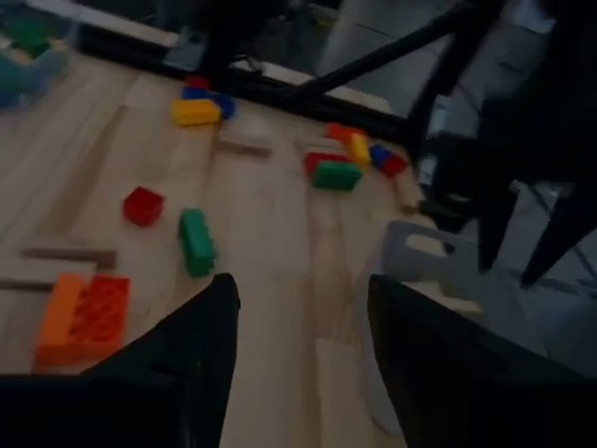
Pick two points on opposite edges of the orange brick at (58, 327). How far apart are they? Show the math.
Actual size ~ 6.8 cm
Endpoints: (55, 364), (64, 274)
Apparent size = sqrt((64 - 55)**2 + (364 - 274)**2) = 90 px
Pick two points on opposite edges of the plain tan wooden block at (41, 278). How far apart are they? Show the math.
Actual size ~ 2.6 cm
Endpoints: (41, 290), (43, 259)
Apparent size = sqrt((43 - 41)**2 + (290 - 259)**2) = 31 px
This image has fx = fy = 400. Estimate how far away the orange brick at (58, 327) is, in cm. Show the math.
Distance = focal length * actual size / apparent size = 400 * 6.8 / 90 = 30.2 cm
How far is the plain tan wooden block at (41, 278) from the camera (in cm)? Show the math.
Distance = focal length * actual size / apparent size = 400 * 2.6 / 31 = 33.5 cm
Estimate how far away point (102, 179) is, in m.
0.451
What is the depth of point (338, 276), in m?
0.452
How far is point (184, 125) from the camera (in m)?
0.567
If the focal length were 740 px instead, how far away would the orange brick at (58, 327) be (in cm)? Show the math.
Distance = focal length * actual size / apparent size = 740 * 6.8 / 90 = 55.9 cm
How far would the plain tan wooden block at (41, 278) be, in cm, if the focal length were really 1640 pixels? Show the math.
Distance = focal length * actual size / apparent size = 1640 * 2.6 / 31 = 137.5 cm
